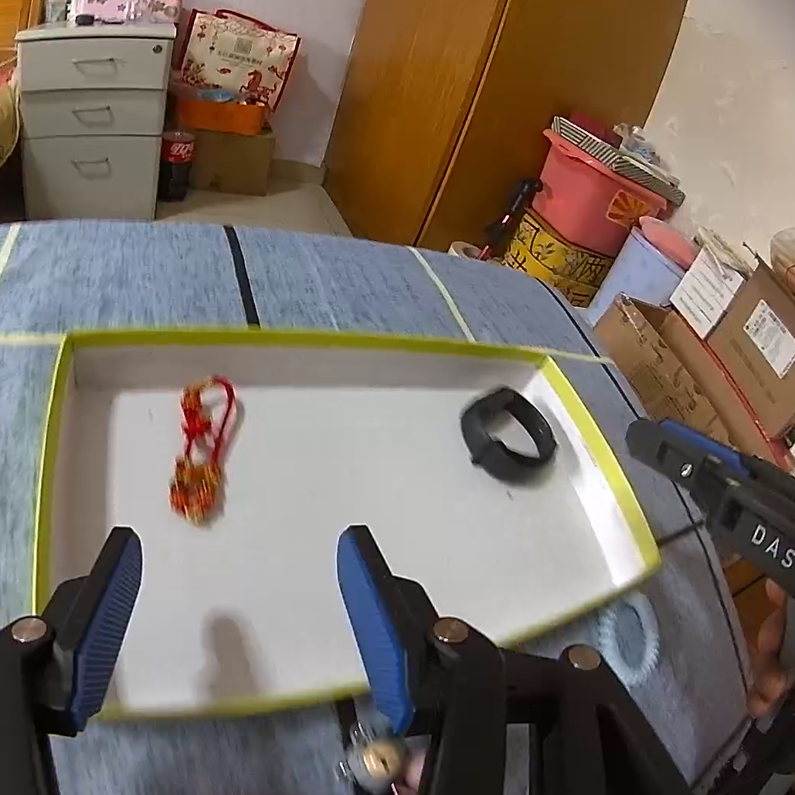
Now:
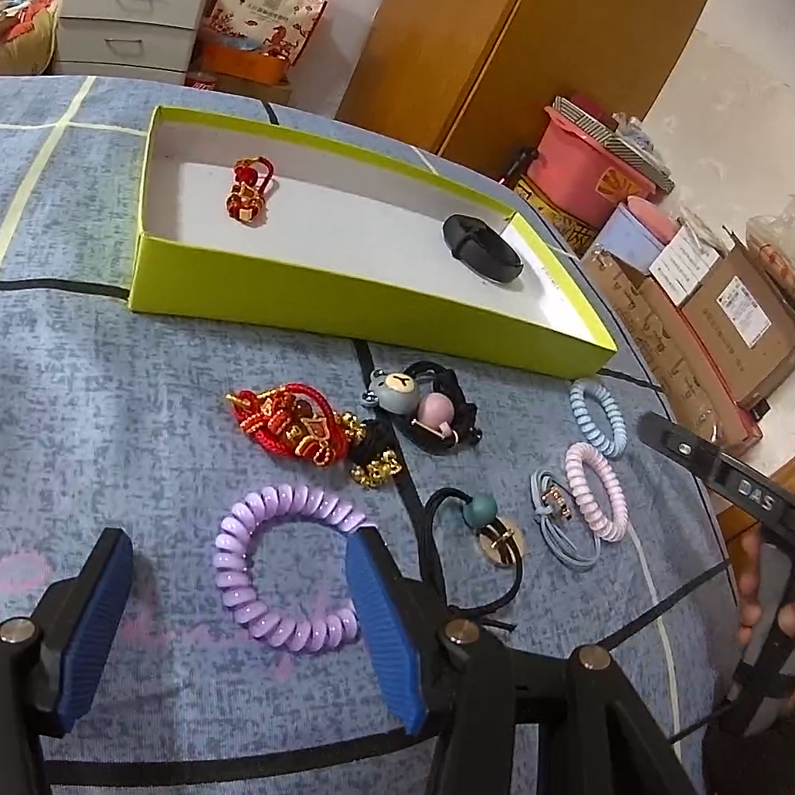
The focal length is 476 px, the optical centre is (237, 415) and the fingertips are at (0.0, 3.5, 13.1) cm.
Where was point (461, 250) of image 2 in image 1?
[484, 458]
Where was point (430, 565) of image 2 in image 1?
out of view
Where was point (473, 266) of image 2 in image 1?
[497, 473]
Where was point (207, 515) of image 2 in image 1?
out of view
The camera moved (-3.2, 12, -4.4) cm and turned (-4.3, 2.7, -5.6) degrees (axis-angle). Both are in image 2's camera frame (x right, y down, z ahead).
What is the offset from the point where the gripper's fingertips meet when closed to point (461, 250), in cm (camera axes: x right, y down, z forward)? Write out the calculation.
In image 1: (484, 458)
Lens distortion: too large to triangulate
Depth ~ 26.5 cm
Right of the camera ~ 14.2 cm
Down from the camera ~ -10.5 cm
From the fingertips = (right, down, depth) - fingertips = (14.2, -10.5, 26.5) - (0.0, 3.5, 13.1) = (14.2, -14.0, 13.4) cm
Would the fingertips close on that exact spot? no
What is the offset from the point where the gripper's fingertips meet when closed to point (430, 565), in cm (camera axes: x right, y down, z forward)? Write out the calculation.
In image 1: out of view, so can't triangulate
Depth ~ 14.0 cm
Right of the camera ~ 6.3 cm
Down from the camera ~ 4.9 cm
From the fingertips = (right, down, depth) - fingertips = (6.3, 4.9, 14.0) - (0.0, 3.5, 13.1) = (6.3, 1.4, 0.9) cm
Would the fingertips close on that exact spot? no
